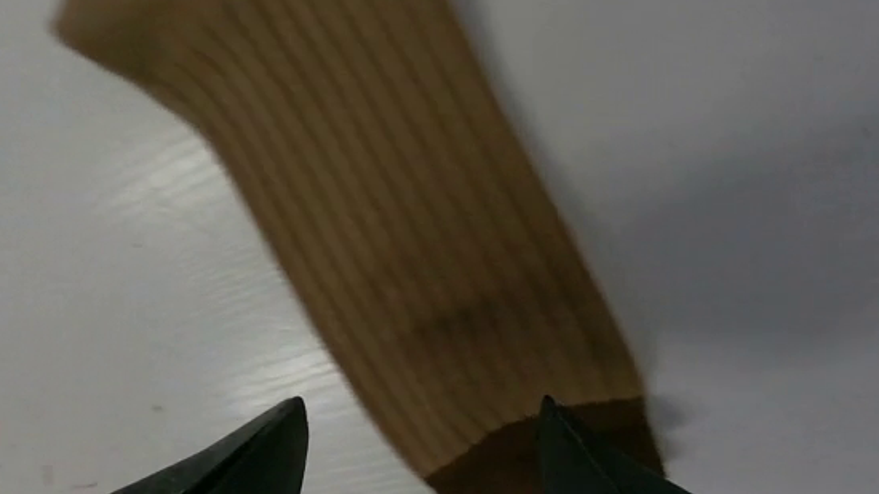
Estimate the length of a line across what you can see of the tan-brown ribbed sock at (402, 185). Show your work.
True span ≈ 7.4 cm
Edges: (289, 277), (500, 108)
Span in the image = √((500 - 289)² + (277 - 108)²) = 270 px
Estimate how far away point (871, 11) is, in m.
0.133
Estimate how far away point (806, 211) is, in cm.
15.0
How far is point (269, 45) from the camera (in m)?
0.152
